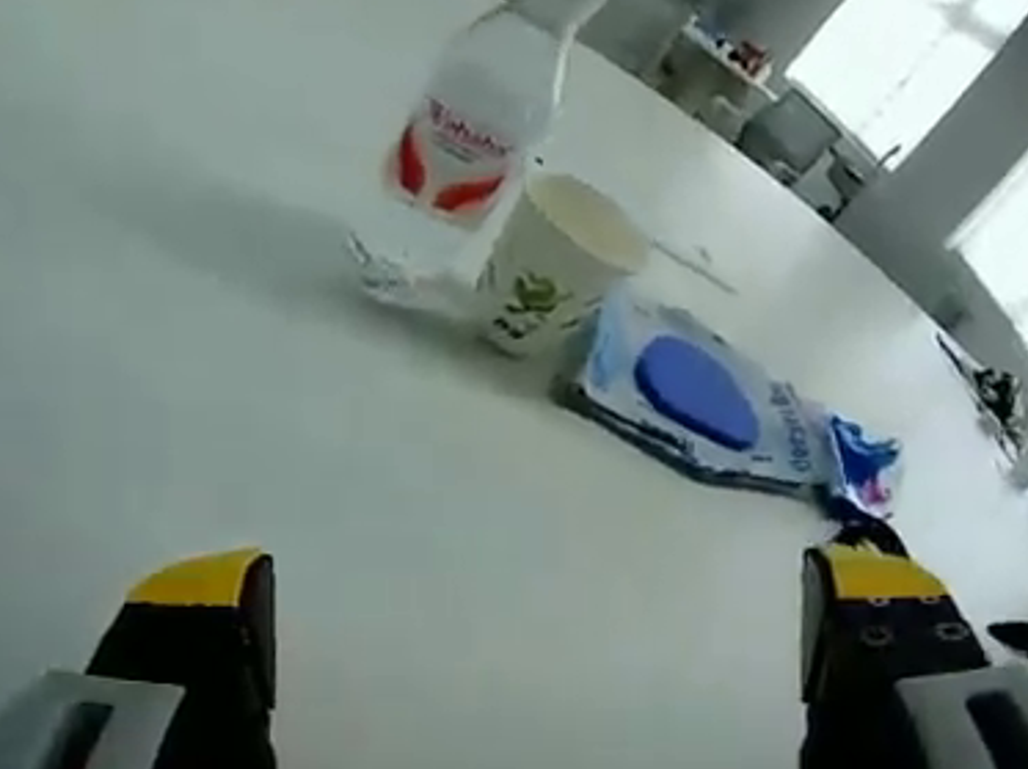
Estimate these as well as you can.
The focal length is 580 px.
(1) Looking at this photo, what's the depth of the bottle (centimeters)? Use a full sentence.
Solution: Looking through the camera, the bottle is about 21.7 cm away.
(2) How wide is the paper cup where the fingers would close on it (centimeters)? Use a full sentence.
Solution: From the image, the width of the paper cup is estimated at 5.7 cm.
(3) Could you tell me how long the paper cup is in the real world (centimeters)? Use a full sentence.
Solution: The longest side of the paper cup is approximately 9.7 cm.
